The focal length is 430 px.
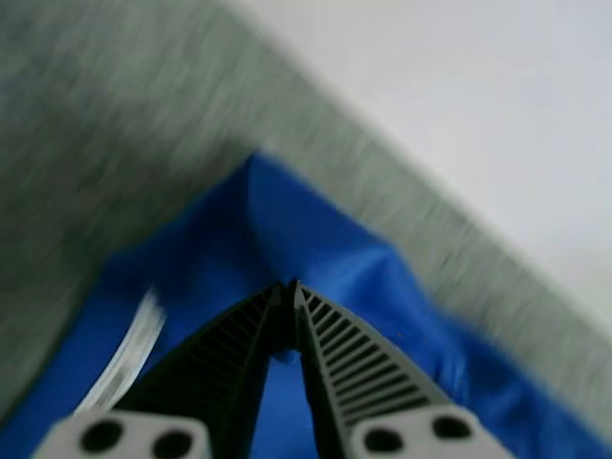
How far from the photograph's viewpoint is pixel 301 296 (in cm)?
12.3

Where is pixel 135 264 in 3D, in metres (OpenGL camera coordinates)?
(-0.067, -0.013, -0.172)

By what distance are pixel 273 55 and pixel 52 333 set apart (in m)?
0.18

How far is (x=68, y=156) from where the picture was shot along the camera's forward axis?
6.91 inches

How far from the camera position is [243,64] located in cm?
23.6

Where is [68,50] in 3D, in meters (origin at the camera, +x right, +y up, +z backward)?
(-0.105, 0.080, -0.193)

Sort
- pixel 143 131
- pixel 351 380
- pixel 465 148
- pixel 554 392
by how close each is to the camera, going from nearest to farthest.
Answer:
pixel 351 380 < pixel 143 131 < pixel 554 392 < pixel 465 148

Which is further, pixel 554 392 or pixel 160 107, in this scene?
pixel 554 392

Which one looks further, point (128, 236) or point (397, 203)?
point (397, 203)

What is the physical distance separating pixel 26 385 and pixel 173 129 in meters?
0.12

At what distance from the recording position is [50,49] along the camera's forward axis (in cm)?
18.9

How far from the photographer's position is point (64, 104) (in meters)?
0.18

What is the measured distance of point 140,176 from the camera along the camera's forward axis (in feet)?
0.61

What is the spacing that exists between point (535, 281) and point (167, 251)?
21.9 cm

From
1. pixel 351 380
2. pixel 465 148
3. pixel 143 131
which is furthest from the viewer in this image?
pixel 465 148

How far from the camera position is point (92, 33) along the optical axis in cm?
20.2

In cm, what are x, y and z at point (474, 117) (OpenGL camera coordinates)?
(10.0, 6.7, -25.6)

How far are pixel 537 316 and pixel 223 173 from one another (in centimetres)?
19.8

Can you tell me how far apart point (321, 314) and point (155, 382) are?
0.04 metres

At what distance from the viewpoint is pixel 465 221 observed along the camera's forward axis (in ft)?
0.86

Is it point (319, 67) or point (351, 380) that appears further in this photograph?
point (319, 67)

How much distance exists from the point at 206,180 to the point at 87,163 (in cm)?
4.8

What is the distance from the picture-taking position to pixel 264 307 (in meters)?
0.12
